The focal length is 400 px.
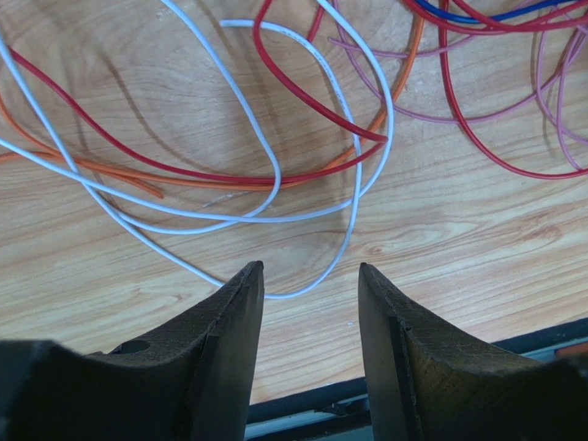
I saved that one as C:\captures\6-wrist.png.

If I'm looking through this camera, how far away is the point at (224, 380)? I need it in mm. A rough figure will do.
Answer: 84 mm or so.
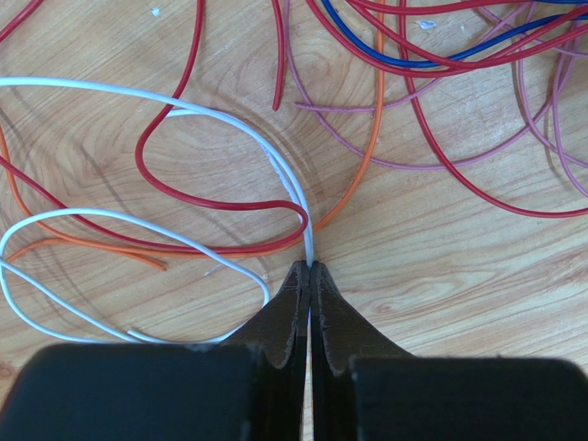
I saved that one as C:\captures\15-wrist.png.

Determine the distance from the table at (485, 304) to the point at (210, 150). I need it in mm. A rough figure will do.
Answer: Estimated: 116 mm.
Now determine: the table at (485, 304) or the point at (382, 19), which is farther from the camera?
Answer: The table at (485, 304) is the more distant one.
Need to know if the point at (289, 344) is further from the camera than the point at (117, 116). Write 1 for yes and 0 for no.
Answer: 0
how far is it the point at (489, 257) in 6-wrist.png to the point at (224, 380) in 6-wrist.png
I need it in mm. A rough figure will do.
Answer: I get 131 mm.
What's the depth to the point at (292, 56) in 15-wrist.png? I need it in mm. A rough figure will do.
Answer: The depth is 124 mm.
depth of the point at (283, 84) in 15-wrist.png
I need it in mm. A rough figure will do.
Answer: The depth is 127 mm.
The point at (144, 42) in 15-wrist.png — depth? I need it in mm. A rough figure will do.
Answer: I'd estimate 128 mm.
